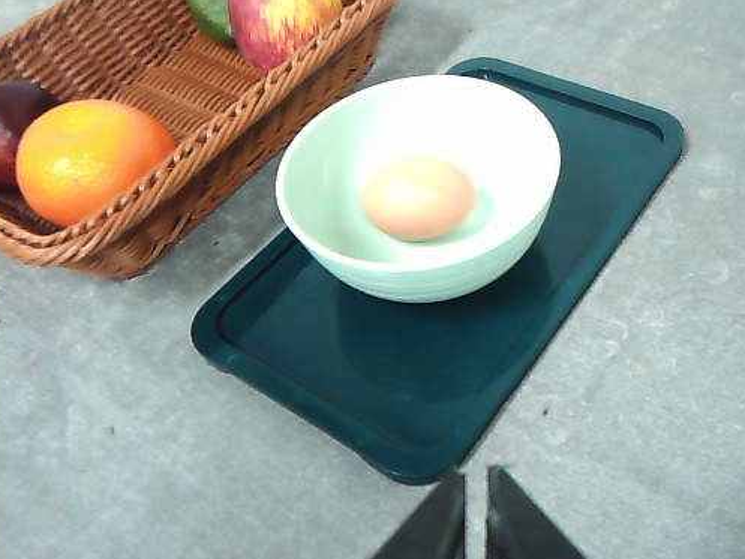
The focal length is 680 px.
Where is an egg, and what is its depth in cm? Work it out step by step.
Position in the image: (417, 198)
Edges: (362, 198), (474, 198)
Size in pixels = 474 - 362 = 112 px
Actual size: about 5.8 cm
Distance from the camera = focal length * actual size / size in pixels = 680 * 5.8 / 112 = 35.2 cm
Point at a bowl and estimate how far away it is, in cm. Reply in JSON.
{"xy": [477, 123], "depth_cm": 35.9}
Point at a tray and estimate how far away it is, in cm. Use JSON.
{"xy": [406, 382], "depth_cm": 32.1}
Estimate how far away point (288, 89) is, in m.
0.38
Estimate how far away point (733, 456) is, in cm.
29.1
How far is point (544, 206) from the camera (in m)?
0.30
